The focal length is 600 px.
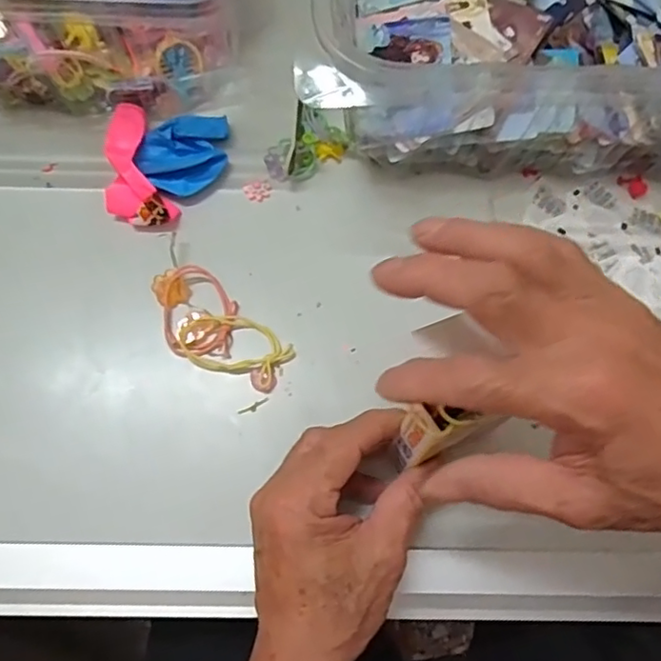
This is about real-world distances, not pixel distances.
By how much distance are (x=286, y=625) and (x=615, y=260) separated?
312 mm

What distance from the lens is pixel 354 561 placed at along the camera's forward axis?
287 millimetres

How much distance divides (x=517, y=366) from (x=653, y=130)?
0.27 meters

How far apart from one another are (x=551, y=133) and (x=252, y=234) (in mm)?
204

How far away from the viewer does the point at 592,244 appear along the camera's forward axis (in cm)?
41.5

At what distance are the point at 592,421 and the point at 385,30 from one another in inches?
12.15

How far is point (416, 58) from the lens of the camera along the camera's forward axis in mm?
394

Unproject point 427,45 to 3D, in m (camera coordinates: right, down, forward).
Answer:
(0.063, -0.187, 0.395)

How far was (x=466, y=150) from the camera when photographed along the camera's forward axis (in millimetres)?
402

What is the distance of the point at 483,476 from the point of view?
247mm

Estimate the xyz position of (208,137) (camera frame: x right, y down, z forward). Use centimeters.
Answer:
(-8.5, -13.4, 42.0)

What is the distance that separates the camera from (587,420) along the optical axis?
20.8 cm

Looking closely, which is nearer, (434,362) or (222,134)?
(434,362)

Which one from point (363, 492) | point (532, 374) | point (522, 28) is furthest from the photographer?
point (522, 28)

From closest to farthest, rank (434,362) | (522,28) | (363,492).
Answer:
(434,362)
(363,492)
(522,28)

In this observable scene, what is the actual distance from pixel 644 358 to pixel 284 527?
0.17 meters

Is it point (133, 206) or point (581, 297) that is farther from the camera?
point (133, 206)

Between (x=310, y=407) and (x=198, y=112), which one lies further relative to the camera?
(x=198, y=112)

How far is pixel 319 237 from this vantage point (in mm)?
411

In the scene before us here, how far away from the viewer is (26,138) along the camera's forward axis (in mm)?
433

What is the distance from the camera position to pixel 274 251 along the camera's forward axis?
40.8 cm

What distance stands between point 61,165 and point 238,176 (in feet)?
0.41

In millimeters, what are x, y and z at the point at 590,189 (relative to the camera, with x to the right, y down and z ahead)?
(186, -101, 430)
